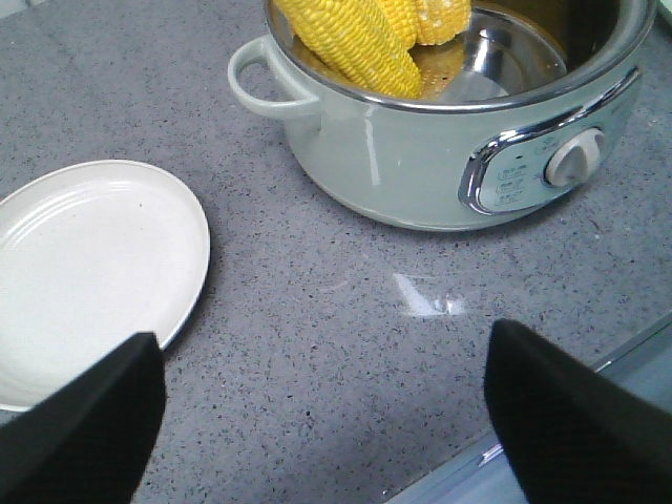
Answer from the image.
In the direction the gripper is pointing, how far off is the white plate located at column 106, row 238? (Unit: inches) 11
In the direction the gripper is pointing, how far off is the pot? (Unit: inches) 7
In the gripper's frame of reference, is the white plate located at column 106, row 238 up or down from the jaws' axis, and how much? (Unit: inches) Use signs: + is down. 3
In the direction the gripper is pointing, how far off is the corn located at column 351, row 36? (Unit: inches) 9
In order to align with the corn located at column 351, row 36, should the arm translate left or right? right
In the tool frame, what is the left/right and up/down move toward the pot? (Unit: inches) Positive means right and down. 3, 0
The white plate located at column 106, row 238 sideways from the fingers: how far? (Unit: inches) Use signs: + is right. -6
